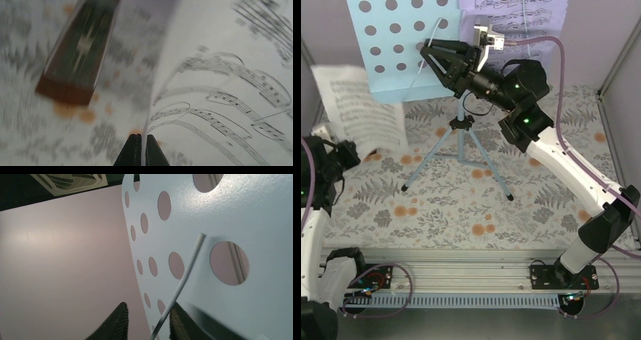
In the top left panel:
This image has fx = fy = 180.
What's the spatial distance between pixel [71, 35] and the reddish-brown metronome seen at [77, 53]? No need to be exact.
3 centimetres.
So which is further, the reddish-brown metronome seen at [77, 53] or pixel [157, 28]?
Pixel [157, 28].
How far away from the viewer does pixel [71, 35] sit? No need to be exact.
22 centimetres.
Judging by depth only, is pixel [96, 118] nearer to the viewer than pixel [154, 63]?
Yes.
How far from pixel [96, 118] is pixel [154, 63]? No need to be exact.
22 centimetres.
